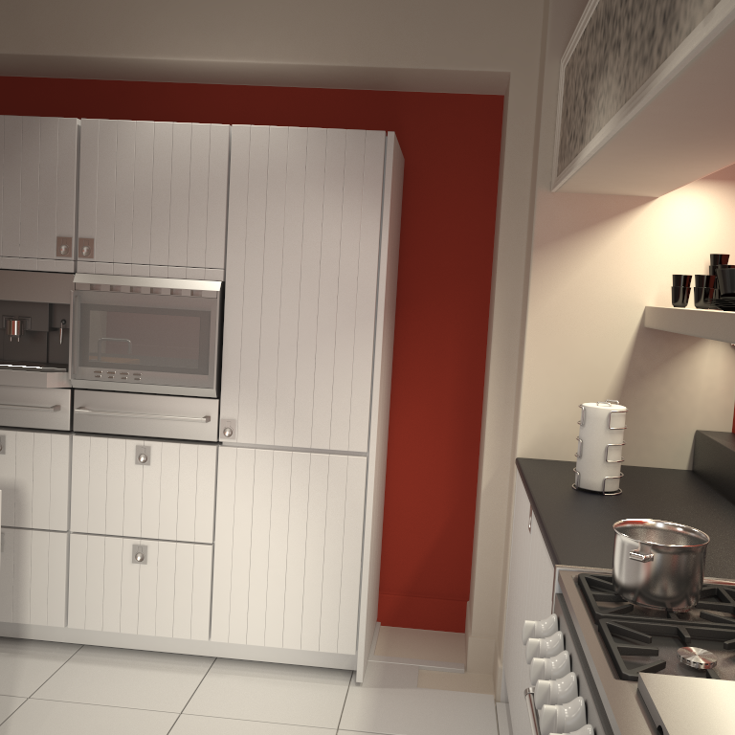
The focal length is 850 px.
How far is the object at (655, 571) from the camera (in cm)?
185.6
